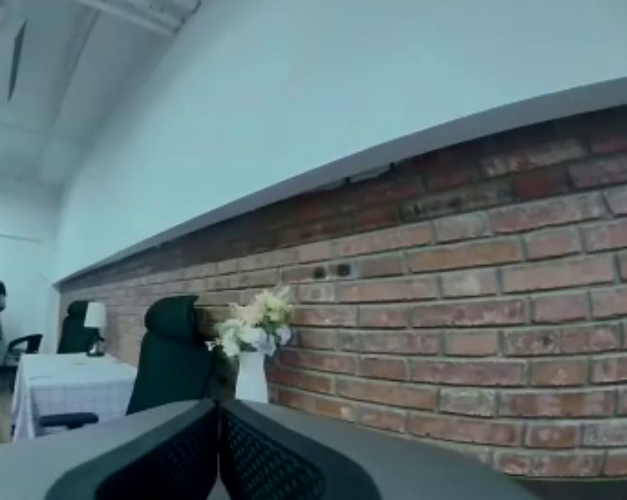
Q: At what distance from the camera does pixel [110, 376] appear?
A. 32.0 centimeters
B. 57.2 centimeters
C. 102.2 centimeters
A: C.
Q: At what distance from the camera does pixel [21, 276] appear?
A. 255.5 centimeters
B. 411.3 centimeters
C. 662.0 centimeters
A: A.
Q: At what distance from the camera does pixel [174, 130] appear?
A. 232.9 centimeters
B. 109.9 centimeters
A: B.
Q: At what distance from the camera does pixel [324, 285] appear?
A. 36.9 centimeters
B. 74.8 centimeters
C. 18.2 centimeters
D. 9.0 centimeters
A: B.
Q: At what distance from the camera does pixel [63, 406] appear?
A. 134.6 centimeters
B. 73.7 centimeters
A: B.
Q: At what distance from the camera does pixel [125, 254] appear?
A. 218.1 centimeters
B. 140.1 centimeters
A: B.
